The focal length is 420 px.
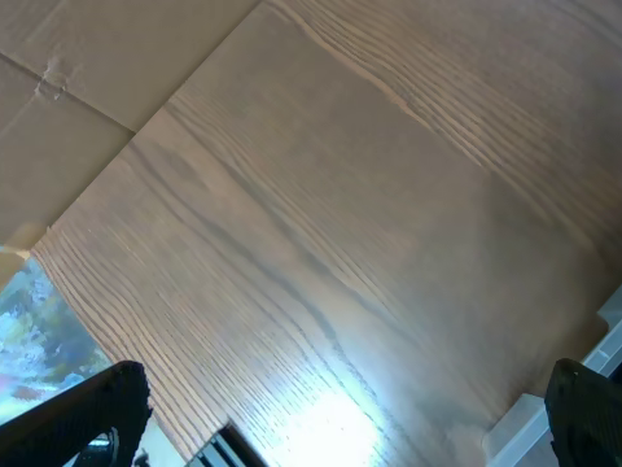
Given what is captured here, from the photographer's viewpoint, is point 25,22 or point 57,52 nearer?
point 25,22

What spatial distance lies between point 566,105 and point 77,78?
53.8 centimetres

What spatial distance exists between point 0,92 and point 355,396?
47.5 centimetres

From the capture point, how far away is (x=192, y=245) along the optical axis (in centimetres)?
51.9

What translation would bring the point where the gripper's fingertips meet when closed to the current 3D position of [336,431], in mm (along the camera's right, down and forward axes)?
(21, 169, 335)

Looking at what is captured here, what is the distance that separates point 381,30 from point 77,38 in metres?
0.34

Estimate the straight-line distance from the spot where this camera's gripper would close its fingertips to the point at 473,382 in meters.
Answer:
0.36

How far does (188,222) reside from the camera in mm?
528

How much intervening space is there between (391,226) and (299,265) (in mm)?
112

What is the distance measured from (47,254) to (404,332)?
1.558 ft

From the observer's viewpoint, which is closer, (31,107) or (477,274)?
(477,274)

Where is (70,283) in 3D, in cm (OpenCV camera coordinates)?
(-30.7, 6.4, 55.7)

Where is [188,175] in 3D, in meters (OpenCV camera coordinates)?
(-0.153, -0.073, 0.541)

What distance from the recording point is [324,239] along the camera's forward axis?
1.558ft

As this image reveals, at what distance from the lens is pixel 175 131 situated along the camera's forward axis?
56.0 centimetres

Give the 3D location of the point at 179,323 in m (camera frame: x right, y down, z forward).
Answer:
(-0.153, 0.106, 0.503)

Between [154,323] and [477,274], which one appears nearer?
[477,274]

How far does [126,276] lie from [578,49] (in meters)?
0.59

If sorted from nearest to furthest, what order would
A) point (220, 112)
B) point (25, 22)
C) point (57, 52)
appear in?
point (25, 22) → point (57, 52) → point (220, 112)

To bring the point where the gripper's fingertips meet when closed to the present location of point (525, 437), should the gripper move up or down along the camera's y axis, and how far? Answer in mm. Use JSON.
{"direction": "down", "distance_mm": 105}

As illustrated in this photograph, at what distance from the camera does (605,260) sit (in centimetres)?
39.1

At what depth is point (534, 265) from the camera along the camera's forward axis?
16.09 inches

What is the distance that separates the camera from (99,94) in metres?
0.51

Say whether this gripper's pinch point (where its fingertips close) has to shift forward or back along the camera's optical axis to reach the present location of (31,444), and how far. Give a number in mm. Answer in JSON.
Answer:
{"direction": "back", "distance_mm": 26}

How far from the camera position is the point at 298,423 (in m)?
0.44

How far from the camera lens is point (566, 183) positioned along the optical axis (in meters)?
0.41

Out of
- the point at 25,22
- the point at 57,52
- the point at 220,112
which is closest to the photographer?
the point at 25,22
